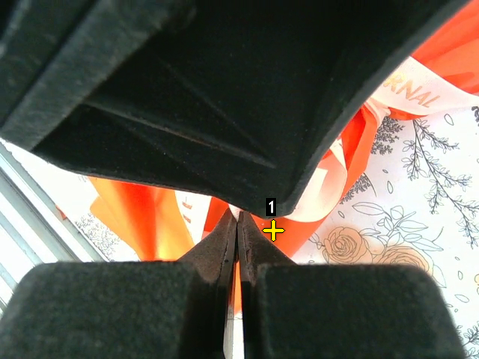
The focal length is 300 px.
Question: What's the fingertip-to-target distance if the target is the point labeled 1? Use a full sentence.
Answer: Measured at the fingertips, my distance to the point labeled 1 is 2.5 cm.

